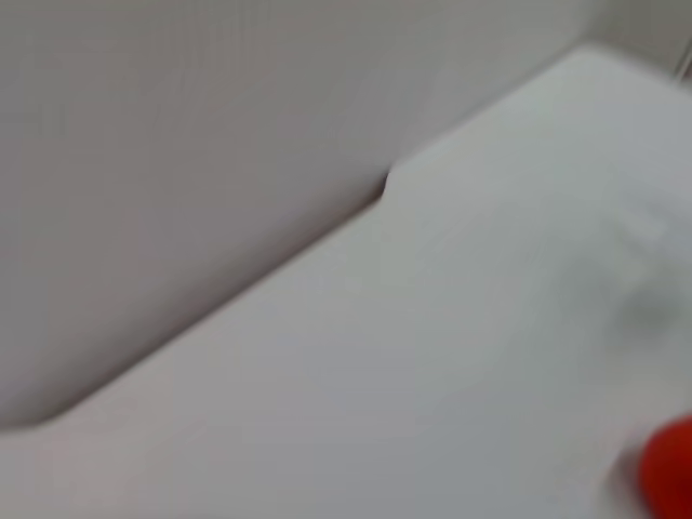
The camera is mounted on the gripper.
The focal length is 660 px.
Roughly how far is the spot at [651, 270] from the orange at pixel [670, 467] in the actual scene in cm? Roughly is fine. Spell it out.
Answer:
nineteen centimetres
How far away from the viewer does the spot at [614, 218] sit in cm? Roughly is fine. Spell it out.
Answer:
fifty-eight centimetres
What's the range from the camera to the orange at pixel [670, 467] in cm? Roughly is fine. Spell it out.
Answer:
forty centimetres
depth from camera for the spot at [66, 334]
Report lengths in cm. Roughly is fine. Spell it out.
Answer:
forty-one centimetres
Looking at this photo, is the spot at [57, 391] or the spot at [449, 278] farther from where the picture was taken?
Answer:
the spot at [449, 278]
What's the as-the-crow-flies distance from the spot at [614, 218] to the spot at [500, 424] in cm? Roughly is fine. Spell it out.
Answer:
twenty-five centimetres
